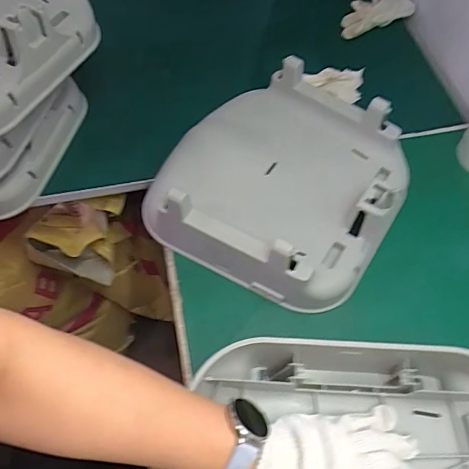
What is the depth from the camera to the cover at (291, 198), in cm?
61.9
